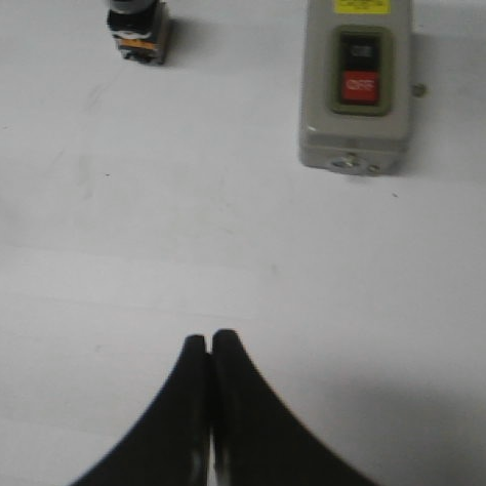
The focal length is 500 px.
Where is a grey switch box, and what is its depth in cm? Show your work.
Location: (355, 123)
Endpoints: (302, 87), (410, 87)
Apparent size = 410 - 302 = 108 px
True size ~ 5.9 cm
Distance = focal length * true size / apparent size = 500 * 5.9 / 108 = 27.3 cm
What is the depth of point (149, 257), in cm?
31.7
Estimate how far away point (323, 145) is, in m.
0.289
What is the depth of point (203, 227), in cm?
32.0
